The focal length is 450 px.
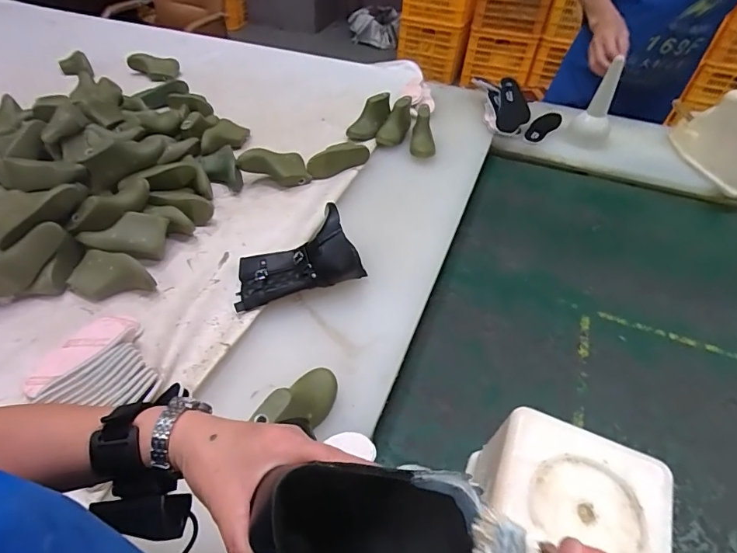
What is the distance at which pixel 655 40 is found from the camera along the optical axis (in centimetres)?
123.1

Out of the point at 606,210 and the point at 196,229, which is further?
the point at 606,210

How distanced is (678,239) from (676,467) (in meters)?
0.479

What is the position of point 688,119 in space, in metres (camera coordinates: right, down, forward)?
(0.726, -0.361, 1.112)

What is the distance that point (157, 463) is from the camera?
0.297m

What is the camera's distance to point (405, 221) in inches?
35.57

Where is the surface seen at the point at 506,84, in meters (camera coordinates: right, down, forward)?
(0.344, -0.485, 1.179)

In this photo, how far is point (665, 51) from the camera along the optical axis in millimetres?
1254

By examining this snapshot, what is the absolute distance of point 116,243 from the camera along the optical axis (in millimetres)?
727

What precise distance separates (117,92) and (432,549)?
3.838 feet

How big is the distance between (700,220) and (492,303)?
528mm

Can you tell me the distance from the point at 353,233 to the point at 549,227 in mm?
439

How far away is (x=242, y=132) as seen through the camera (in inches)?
40.67

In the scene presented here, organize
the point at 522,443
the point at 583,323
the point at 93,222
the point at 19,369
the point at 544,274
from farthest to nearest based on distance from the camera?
the point at 544,274 > the point at 583,323 > the point at 93,222 > the point at 19,369 > the point at 522,443

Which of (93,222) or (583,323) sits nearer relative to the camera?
(93,222)

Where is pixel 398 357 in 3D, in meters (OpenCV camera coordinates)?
(0.042, 0.120, 0.676)

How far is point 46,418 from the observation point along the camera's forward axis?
317 mm

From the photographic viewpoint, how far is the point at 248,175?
92.6cm

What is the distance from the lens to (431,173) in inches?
40.12

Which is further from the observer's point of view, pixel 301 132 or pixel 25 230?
pixel 301 132

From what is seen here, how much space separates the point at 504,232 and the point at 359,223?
0.321m

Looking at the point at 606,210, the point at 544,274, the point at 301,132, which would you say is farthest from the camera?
the point at 301,132

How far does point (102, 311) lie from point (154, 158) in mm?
303
